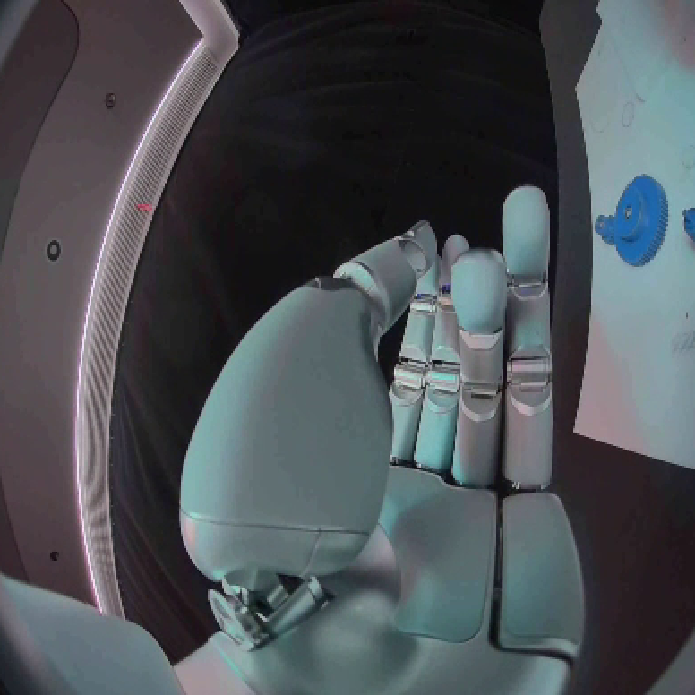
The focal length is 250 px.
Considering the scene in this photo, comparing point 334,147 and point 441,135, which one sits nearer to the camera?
point 441,135

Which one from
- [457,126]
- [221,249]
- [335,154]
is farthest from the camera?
[221,249]

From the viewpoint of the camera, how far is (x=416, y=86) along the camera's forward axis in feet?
1.788

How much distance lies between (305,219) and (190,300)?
52.6cm

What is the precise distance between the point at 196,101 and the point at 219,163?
0.654 metres

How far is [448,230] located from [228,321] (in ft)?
2.174

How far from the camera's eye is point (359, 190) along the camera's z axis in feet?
1.933

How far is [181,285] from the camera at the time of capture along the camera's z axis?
854mm

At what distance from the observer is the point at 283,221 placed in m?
0.675

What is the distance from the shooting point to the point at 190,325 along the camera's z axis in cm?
80.7

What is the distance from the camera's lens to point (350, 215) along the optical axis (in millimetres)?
593

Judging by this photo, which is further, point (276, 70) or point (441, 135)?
point (276, 70)

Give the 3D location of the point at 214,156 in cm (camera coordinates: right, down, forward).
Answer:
(-61.4, -66.6, 87.9)

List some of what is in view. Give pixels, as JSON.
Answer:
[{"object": "gear", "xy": [636, 219]}]

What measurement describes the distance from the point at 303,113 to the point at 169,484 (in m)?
1.269

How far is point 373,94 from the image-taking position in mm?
601

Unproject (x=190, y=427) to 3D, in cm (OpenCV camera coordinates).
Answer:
(-56.4, 23.6, 77.6)

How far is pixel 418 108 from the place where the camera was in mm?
539
